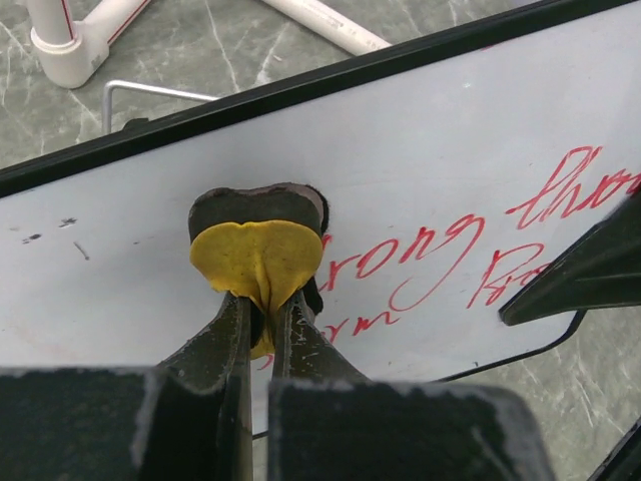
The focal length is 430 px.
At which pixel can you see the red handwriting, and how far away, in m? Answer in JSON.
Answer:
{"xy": [420, 246], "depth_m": 0.165}

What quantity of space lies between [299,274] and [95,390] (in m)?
0.09

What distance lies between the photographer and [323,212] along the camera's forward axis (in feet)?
0.44

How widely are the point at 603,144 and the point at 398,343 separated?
0.406ft

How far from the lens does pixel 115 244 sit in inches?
5.25

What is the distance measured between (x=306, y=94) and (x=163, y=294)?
3.55 inches

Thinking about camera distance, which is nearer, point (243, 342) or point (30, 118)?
point (243, 342)

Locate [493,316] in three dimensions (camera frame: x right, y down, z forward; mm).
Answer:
(84, 37, 216)

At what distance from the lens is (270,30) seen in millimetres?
419

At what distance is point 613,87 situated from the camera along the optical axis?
12.5 cm

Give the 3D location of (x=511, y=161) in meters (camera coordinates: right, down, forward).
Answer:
(0.058, -0.024, 0.136)

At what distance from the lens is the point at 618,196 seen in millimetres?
164

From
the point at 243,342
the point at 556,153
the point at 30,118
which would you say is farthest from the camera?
the point at 30,118

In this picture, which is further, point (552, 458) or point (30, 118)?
point (552, 458)

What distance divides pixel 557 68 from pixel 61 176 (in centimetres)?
13.5

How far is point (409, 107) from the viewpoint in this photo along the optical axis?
0.404ft

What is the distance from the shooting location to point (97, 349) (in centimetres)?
16.7

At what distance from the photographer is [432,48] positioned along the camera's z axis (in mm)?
114
